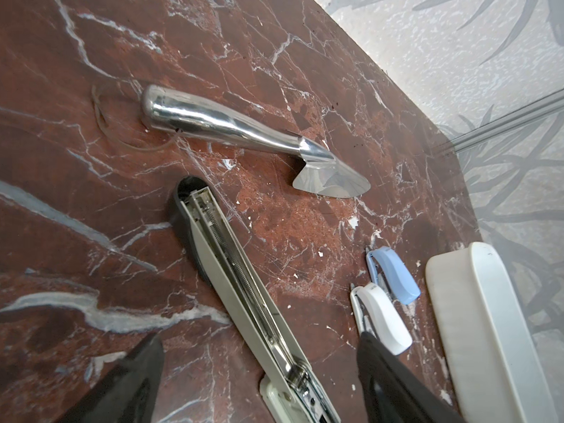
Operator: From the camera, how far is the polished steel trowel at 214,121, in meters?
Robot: The camera is 0.167 meters from the polished steel trowel at 214,121.
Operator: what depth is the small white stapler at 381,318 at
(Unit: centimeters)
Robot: Maybe 23.3 centimeters.
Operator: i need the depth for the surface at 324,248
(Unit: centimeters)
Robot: Around 25.2 centimeters.
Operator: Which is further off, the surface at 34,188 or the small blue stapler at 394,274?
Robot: The small blue stapler at 394,274, by depth.
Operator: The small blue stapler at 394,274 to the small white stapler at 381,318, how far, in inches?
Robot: That's roughly 2.2 inches.
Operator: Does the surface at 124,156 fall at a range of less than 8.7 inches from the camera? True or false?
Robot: True.
